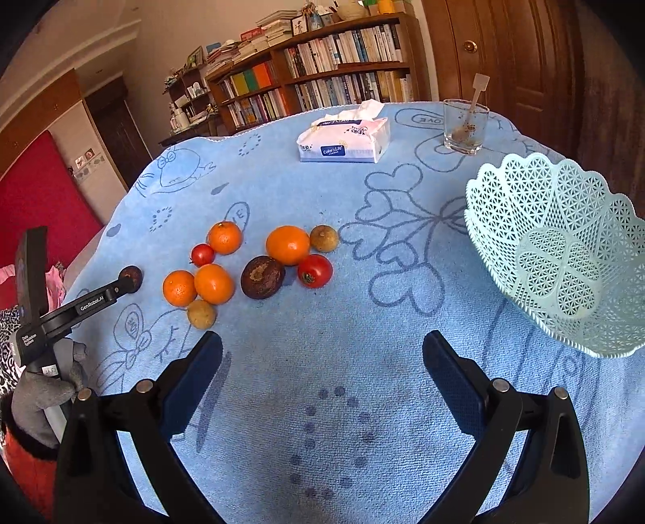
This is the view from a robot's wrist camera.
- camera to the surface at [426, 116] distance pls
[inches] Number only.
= 15.5
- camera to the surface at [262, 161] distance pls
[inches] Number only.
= 16.4
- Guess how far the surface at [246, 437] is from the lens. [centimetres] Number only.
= 13.2
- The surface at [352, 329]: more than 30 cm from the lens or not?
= No
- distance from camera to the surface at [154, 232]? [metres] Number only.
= 0.354
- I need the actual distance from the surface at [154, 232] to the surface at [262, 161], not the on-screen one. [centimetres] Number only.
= 23.0
